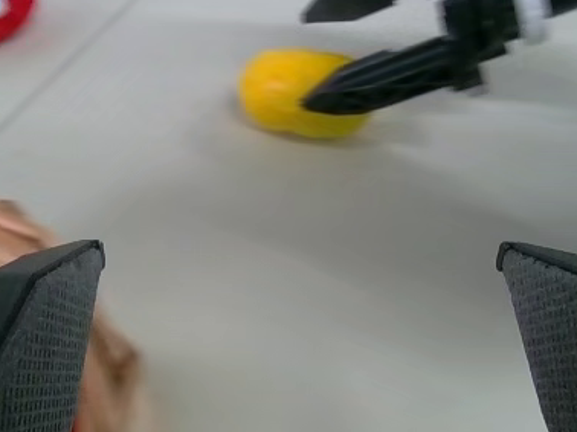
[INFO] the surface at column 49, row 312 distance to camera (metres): 0.077
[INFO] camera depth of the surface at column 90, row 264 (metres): 0.098
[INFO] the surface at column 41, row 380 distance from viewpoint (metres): 0.074
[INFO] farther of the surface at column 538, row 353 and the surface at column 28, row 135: surface at column 28, row 135
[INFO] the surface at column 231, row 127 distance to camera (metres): 0.345
